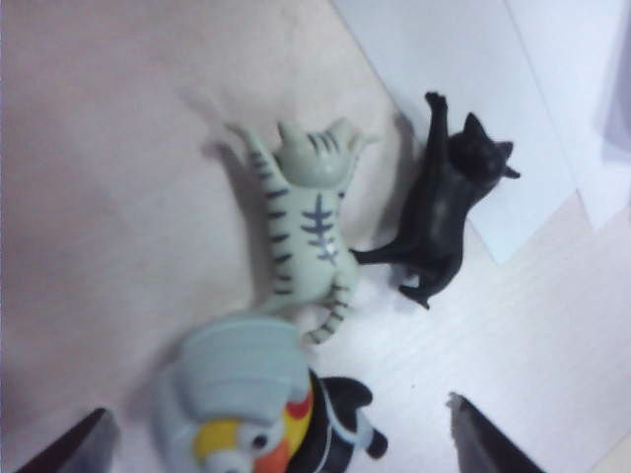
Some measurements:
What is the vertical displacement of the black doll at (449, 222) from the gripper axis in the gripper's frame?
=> Up by 2.2 cm.
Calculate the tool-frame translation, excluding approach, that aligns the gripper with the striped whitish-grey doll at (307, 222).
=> Right by 0.5 cm, then up by 2.9 cm.
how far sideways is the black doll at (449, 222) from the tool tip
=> Right by 4.4 cm.
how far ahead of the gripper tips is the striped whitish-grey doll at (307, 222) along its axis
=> 3.5 cm.
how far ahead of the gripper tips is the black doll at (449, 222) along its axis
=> 4.7 cm.
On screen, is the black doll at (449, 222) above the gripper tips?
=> Yes.
